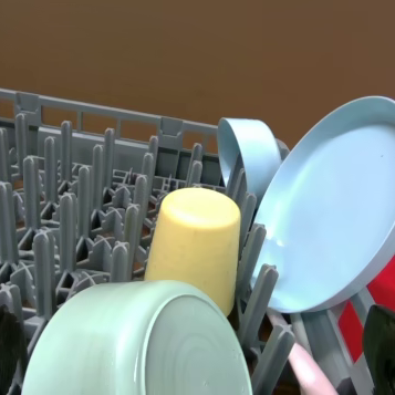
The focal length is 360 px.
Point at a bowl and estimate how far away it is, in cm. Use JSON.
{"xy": [159, 340], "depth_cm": 15.0}
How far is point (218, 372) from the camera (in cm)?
17.4
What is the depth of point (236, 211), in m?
0.252
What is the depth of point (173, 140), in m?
0.484
